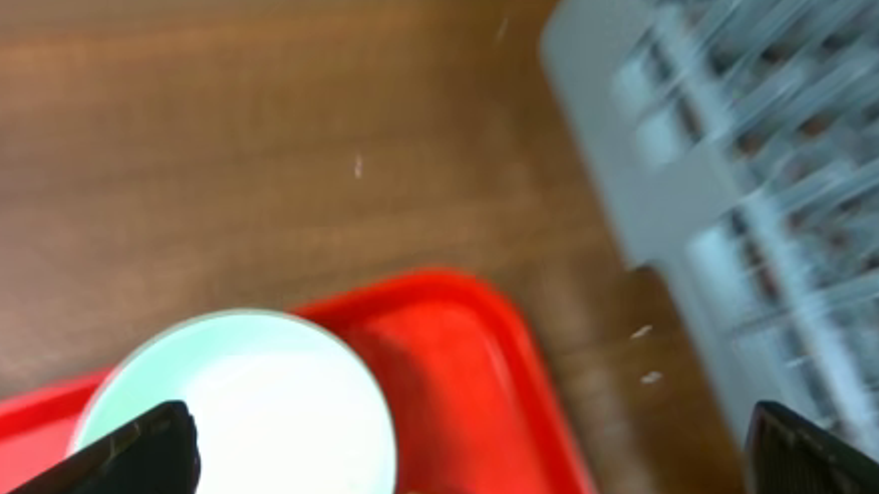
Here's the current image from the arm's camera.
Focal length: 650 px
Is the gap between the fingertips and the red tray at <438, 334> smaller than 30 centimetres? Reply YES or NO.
YES
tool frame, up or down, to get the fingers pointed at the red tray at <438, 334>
down
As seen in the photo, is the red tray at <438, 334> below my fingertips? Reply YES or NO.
NO
